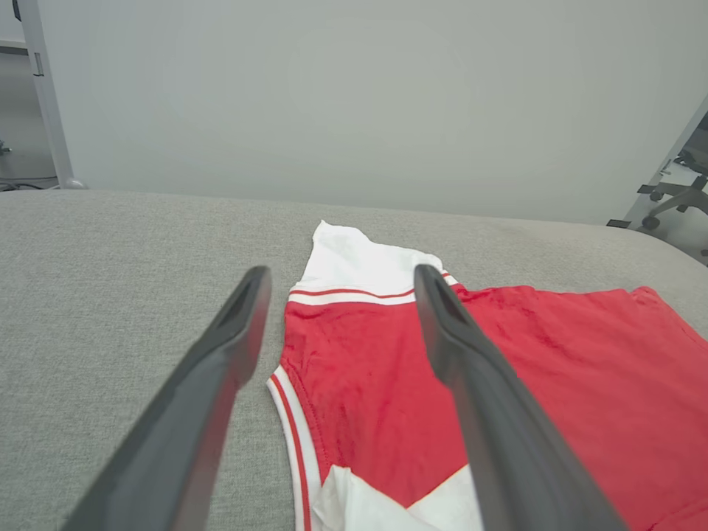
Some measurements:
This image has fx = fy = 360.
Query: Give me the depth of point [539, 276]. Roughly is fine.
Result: 40 cm
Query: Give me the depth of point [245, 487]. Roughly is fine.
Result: 18 cm
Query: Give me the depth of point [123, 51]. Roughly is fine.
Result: 47 cm
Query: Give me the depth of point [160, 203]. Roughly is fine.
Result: 37 cm
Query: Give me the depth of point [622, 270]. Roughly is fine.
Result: 48 cm
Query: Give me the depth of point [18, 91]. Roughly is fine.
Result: 142 cm
